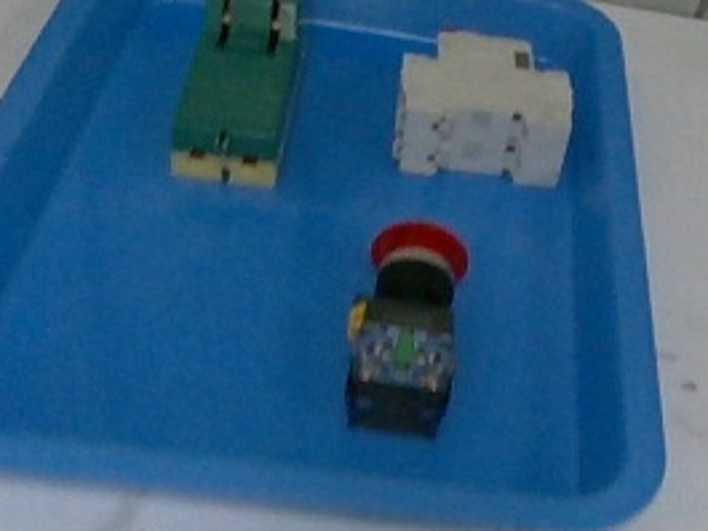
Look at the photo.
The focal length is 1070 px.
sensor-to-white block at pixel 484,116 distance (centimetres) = 46.3
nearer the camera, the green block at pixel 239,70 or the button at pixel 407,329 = button
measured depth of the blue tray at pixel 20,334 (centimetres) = 40.1
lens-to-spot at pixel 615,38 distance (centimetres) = 52.7
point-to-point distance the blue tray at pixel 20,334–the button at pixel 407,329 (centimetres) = 14.0
